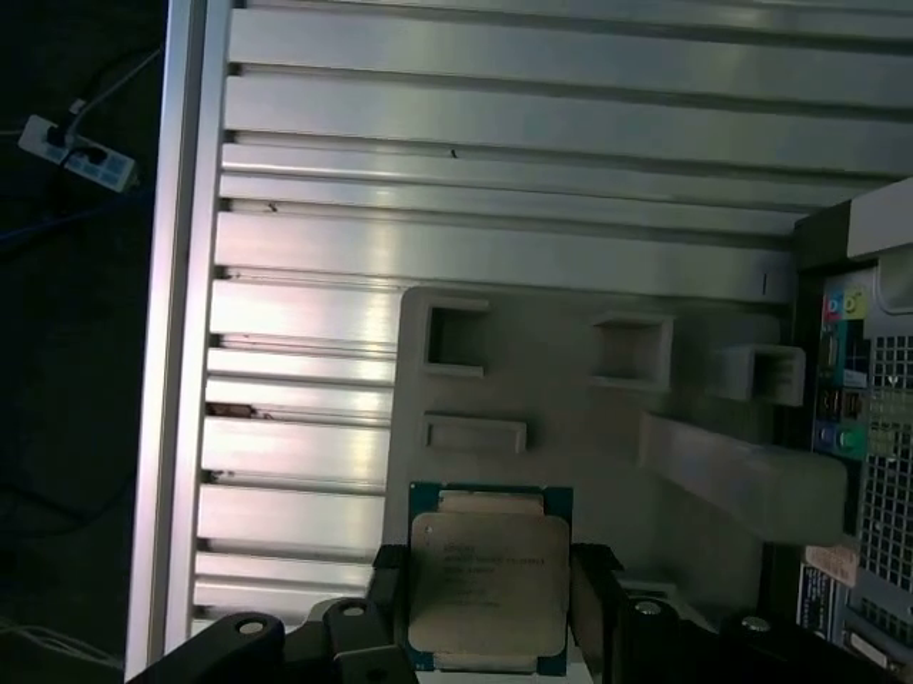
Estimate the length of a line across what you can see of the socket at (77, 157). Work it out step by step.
Real span ≈ 7.5 cm
Opposite edges: (71, 172), (86, 138)
Span in pixels = √((86 − 71)² + (172 − 138)²) = 37 px
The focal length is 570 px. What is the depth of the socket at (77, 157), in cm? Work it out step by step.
Distance = focal length × real span / span in pixels = 570 × 7.5 / 37 = 115.5 cm
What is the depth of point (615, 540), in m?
0.32
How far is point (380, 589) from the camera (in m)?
0.13
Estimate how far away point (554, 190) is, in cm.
32.9
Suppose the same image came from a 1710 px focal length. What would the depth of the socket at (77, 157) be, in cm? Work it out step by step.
Distance = focal length × real span / span in pixels = 1710 × 7.5 / 37 = 346.6 cm
